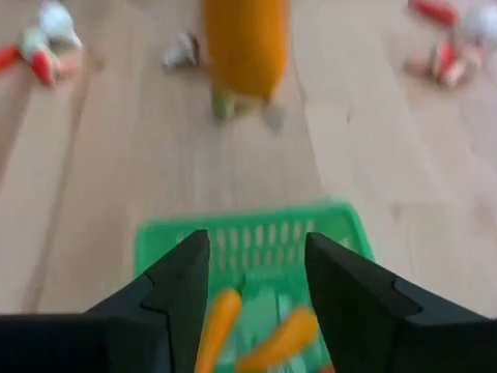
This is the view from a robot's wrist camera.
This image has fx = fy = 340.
<question>Shift needed to aim at the small orange carrot at (293, 336), excluding any forward motion in mm? Tell me briefly.</question>
<answer>Translate 25 millimeters right and 83 millimeters down.</answer>
<question>Along the approach direction, how far is the small orange carrot at (293, 336) past the fingertips in mm? Tell me briefly.</question>
<answer>Looks like 46 millimeters.</answer>
<question>How far is the green basket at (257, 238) from the end of the gripper fingers in mm? Tell me briefly.</question>
<answer>I estimate 75 millimeters.</answer>
